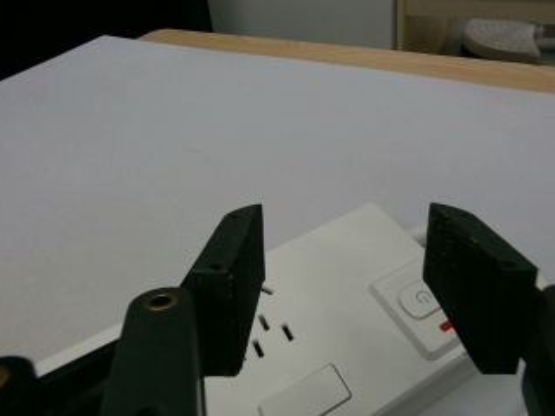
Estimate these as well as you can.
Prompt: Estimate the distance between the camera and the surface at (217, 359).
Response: about 7.6 cm

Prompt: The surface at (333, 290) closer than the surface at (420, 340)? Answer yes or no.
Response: no

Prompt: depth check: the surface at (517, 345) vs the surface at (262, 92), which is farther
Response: the surface at (262, 92)

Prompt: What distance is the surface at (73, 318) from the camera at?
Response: about 20.3 cm

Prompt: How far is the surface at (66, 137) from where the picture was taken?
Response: about 36.2 cm

